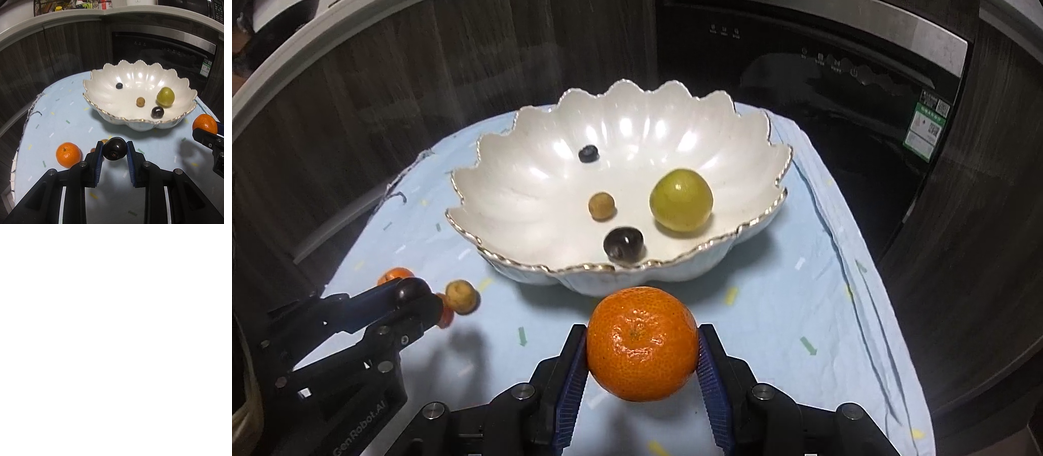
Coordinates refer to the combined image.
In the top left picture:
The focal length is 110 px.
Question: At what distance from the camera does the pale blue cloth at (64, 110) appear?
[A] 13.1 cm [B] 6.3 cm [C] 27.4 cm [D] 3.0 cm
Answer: C

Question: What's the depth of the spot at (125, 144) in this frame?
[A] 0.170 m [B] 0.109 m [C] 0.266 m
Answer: B

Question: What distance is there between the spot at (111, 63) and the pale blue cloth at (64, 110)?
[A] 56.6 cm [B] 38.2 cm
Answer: A

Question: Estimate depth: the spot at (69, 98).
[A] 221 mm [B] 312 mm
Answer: B

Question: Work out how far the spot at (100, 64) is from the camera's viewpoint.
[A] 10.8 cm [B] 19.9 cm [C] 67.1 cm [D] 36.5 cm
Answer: C

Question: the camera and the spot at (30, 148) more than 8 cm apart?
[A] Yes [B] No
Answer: A

